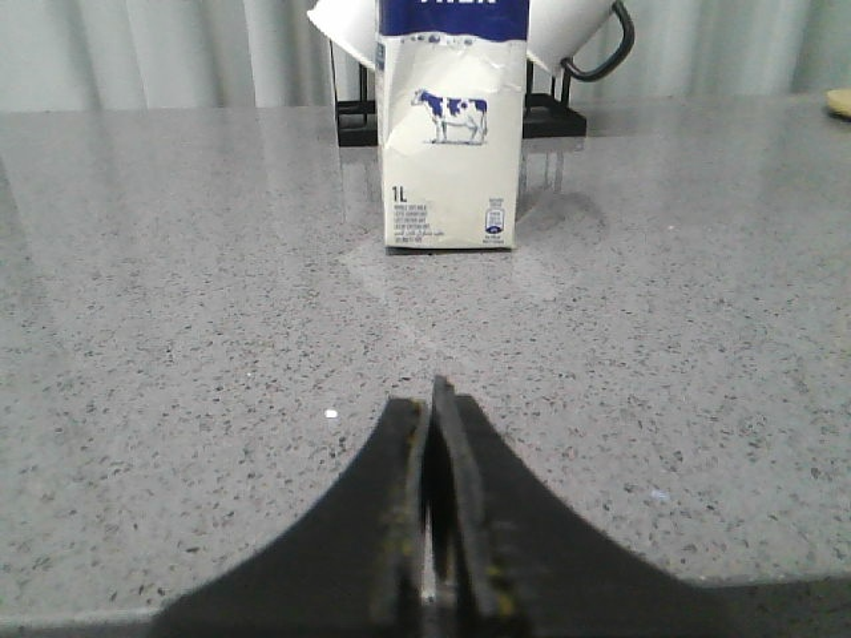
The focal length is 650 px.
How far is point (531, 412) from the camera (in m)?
0.237
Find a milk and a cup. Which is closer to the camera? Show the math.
Milk: at (450, 60), depth ≈ 31.8 cm
Cup: at (563, 25), depth ≈ 52.5 cm
Depths: 31.8 < 52.5
Closer to the camera: milk
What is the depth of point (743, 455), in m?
0.216
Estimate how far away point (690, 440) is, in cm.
22.2
